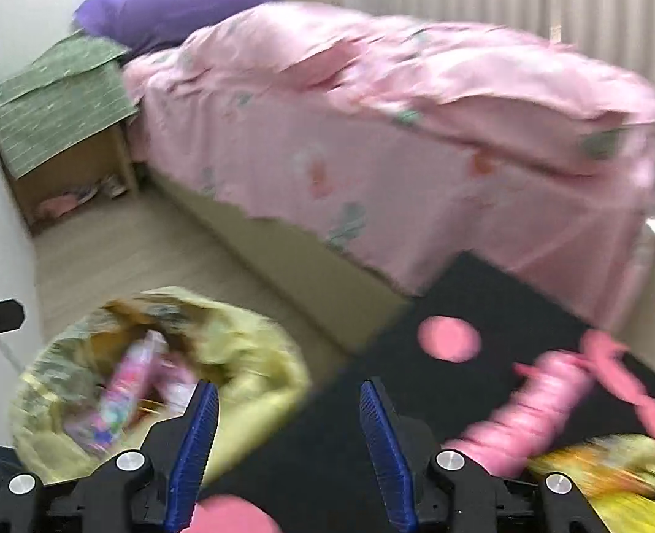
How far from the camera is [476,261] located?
35.8 cm

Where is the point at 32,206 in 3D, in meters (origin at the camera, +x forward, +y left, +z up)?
(1.524, 1.514, 0.347)

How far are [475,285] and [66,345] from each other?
0.39 meters

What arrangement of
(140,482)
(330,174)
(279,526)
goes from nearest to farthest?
(140,482)
(279,526)
(330,174)

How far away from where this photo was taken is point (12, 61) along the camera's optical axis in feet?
3.81

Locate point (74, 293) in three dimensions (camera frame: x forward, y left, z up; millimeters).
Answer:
(1129, 891, -84)

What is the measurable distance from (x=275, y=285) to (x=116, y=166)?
4.348ft

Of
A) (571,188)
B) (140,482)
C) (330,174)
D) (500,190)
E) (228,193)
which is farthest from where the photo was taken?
(228,193)

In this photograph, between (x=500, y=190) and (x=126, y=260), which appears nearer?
(x=500, y=190)

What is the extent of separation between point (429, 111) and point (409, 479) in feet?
1.49

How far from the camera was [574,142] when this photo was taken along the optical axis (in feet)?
0.98

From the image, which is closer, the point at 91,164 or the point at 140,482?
the point at 140,482

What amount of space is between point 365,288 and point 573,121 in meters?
0.47

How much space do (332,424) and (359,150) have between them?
1.439ft

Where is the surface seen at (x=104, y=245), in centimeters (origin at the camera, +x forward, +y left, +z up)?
(135.9, 90.3, 9.7)

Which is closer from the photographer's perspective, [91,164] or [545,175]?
[545,175]

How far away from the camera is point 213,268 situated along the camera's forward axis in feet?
3.91

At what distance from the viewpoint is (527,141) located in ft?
1.15

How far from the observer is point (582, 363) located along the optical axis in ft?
0.72

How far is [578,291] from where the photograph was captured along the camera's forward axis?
379 millimetres

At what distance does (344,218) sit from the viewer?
0.66m

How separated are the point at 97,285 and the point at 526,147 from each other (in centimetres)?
131.4

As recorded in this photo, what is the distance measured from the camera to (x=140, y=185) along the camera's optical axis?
5.710 ft
